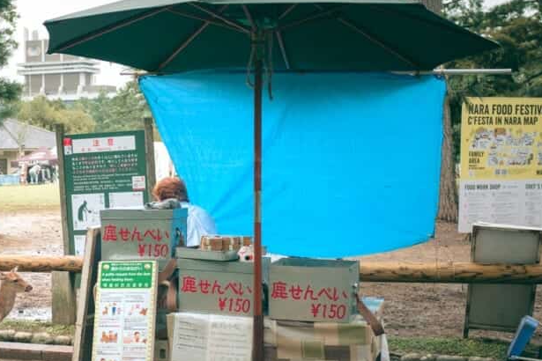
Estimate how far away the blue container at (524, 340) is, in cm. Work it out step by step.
Endpoints: (533, 317), (511, 359)
Real size ≈ 39.4 cm
Size in the image = √((533 − 511)² + (359 − 317)²) = 47 px
Focal length ≈ 760 px
Distance from the camera = focal length × real size ÷ size in the image = 760 × 39.4 ÷ 47 = 637.1 cm
